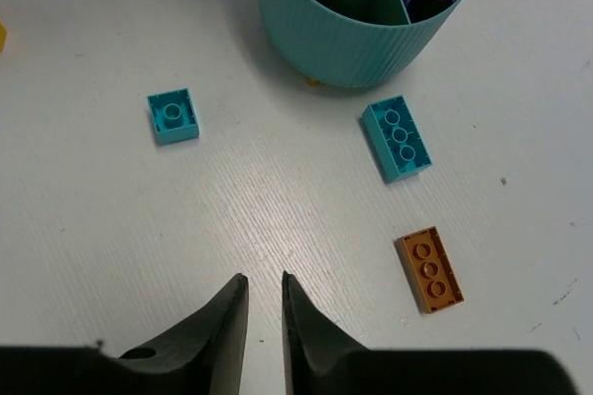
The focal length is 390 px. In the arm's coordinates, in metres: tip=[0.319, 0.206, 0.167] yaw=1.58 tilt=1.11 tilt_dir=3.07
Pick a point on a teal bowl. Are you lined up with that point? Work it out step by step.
Teal bowl: at (343, 51)
Spot straight below the gripper: (243, 304)
Error right in the picture ~ 0.062 m
Error up in the picture ~ 0.171 m
Picture right, in the arm's axes = (cos(yaw), sin(yaw)) = (cos(1.58), sin(1.58)) = (-0.009, 1.000)
Picture up, in the arm's axes = (-sin(yaw), cos(yaw)) = (-1.000, -0.009)
Move = error right * picture right + error up * picture up = 0.062 * (-0.009, 1.000) + 0.171 * (-1.000, -0.009) = (-0.172, 0.060) m
Target = tip + move = (0.319, 0.206) + (-0.172, 0.060) = (0.147, 0.266) m
Length of the move = sqrt((-0.172)**2 + 0.060**2) = 0.182 m
Lined up (within 0.02 m)? 0.182 >= 0.02, so no
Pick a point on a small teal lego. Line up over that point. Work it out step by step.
Small teal lego: at (403, 155)
Spot straight below the gripper: (243, 304)
Error right in the picture ~ 0.128 m
Error up in the picture ~ 0.124 m
Picture right, in the arm's axes = (cos(yaw), sin(yaw)) = (cos(1.58), sin(1.58)) = (-0.009, 1.000)
Picture up, in the arm's axes = (-sin(yaw), cos(yaw)) = (-1.000, -0.009)
Move = error right * picture right + error up * picture up = 0.128 * (-0.009, 1.000) + 0.124 * (-1.000, -0.009) = (-0.125, 0.127) m
Target = tip + move = (0.319, 0.206) + (-0.125, 0.127) = (0.194, 0.333) m
Length of the move = sqrt((-0.125)**2 + 0.127**2) = 0.178 m
Lined up before the move (within 0.02 m)? 0.178 >= 0.02, so no
